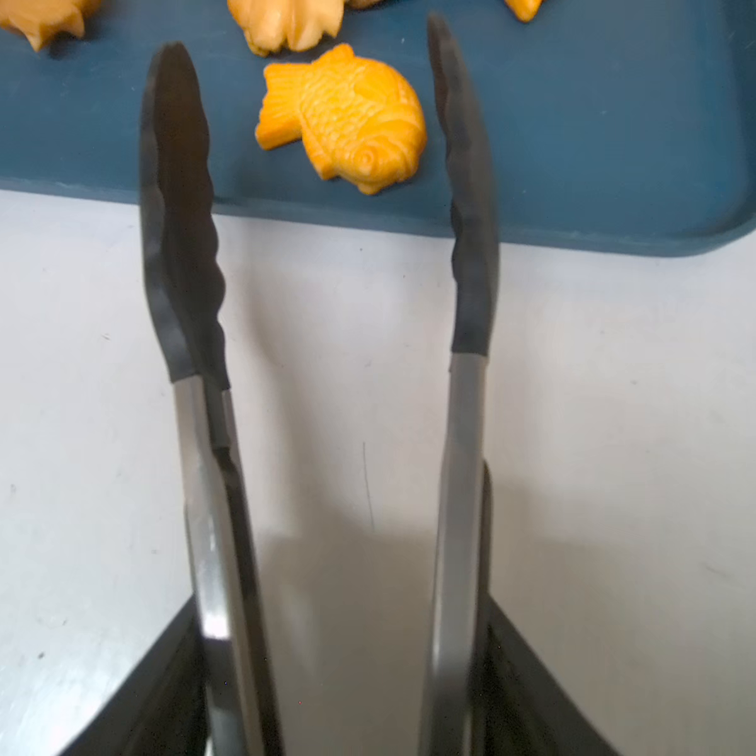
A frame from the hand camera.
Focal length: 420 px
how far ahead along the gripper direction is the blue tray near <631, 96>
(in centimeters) 11.6 cm in the pointing direction.
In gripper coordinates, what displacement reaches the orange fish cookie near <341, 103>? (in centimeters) It's 0.2 cm right, 9.9 cm up and 8.9 cm forward in the gripper's frame.
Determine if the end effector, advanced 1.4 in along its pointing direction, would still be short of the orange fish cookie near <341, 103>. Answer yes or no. yes
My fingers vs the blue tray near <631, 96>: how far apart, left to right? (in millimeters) 107 mm right or so.
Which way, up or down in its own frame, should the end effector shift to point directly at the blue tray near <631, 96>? In the gripper's own frame, the vertical direction toward the blue tray near <631, 96> is up.
